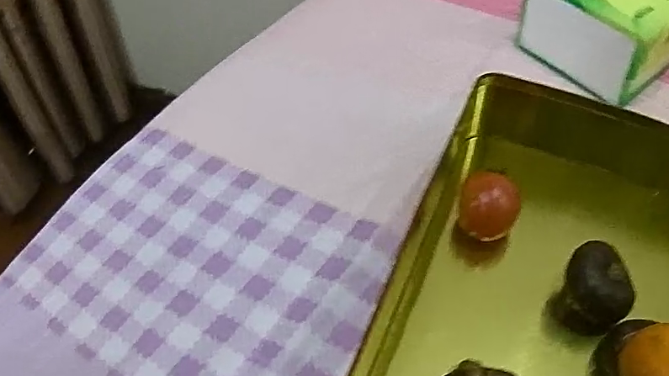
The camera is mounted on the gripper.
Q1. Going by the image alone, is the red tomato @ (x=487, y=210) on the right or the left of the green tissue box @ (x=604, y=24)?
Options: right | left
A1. left

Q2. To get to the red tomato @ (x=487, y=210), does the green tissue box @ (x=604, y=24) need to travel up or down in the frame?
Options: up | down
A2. down

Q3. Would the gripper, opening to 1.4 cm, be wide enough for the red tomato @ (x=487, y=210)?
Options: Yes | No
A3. No

